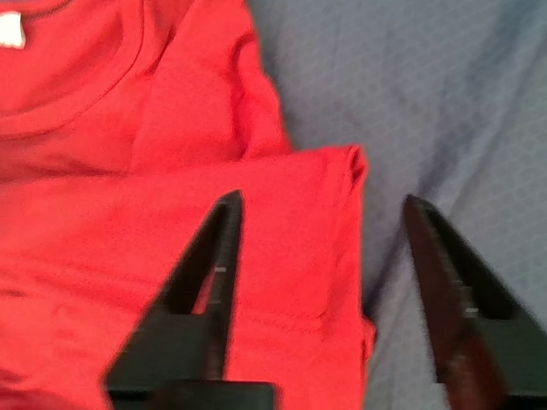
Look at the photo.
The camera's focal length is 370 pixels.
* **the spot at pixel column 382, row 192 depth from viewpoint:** 20.2cm
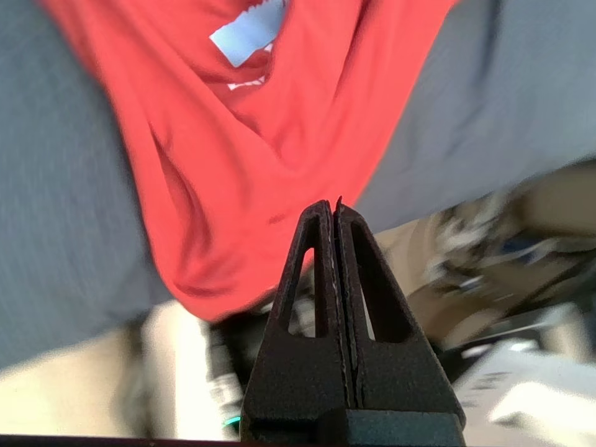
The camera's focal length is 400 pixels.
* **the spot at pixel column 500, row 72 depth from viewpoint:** 35.2cm
